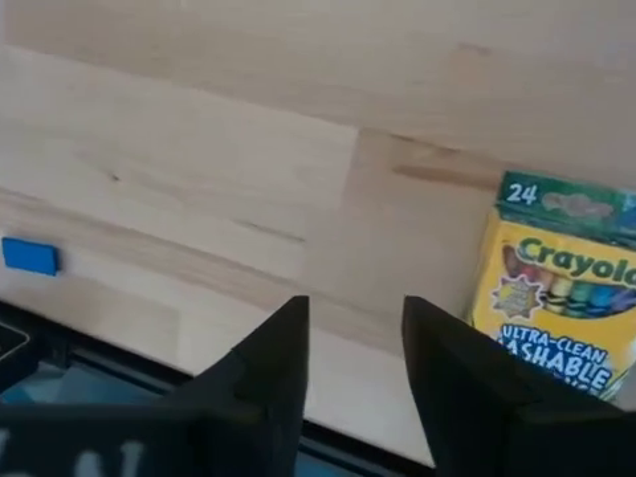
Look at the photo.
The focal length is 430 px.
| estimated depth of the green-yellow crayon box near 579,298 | 7 in. |
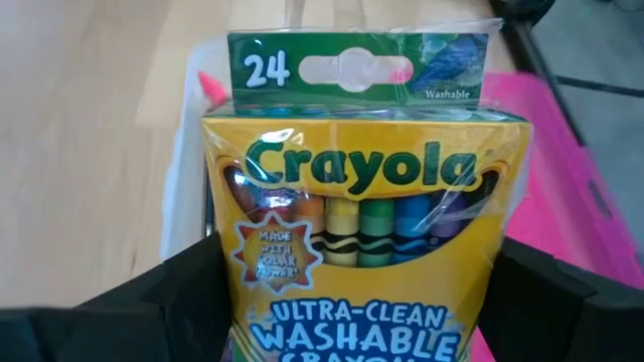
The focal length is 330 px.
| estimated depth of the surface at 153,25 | 10 in. |
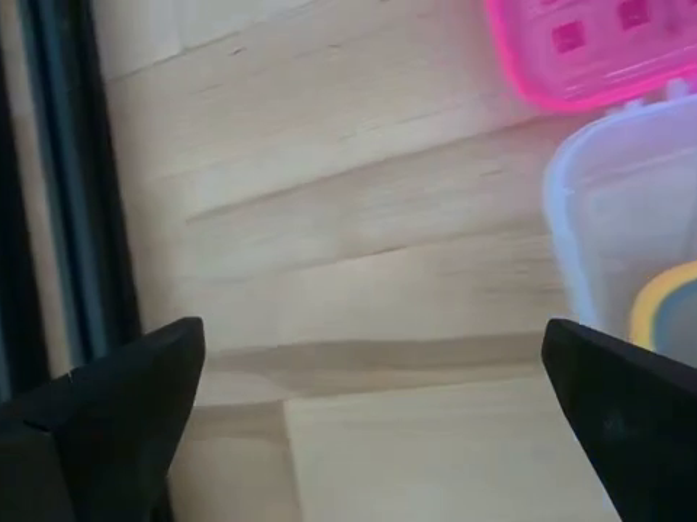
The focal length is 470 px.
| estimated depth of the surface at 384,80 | 6 in. |
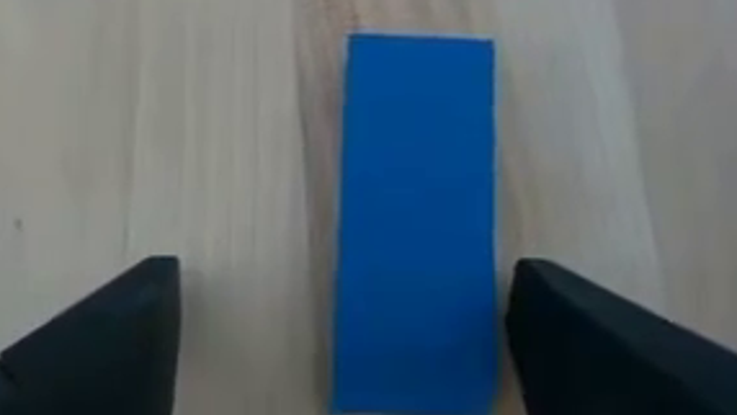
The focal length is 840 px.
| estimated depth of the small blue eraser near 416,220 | 4 in. |
